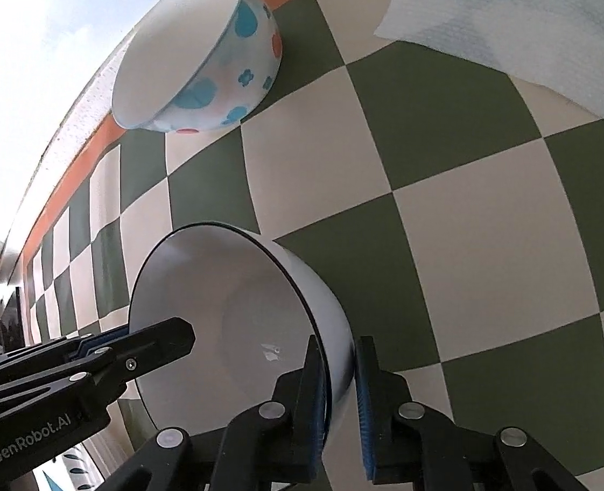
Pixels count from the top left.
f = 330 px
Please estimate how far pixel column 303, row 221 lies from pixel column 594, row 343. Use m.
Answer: 0.148
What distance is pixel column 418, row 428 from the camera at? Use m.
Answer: 0.065
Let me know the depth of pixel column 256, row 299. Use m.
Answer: 0.160
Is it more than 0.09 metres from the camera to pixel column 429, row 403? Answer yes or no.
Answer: Yes
